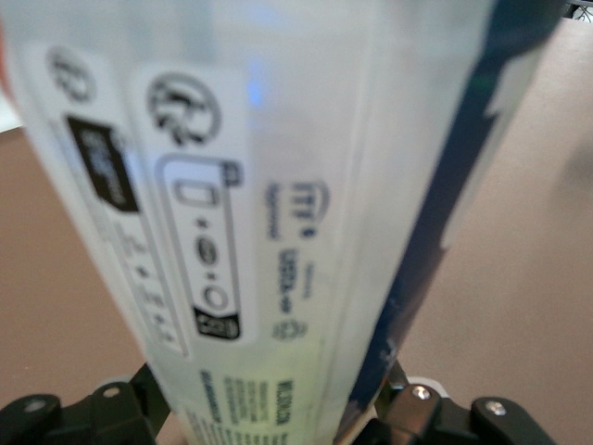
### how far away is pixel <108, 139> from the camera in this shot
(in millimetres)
59 millimetres

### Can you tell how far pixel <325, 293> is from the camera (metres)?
0.069 metres

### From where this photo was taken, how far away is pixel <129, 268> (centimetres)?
6.8 centimetres

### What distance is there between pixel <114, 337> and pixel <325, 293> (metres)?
0.193 metres

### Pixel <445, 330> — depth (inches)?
9.0 inches

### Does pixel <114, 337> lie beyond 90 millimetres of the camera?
yes

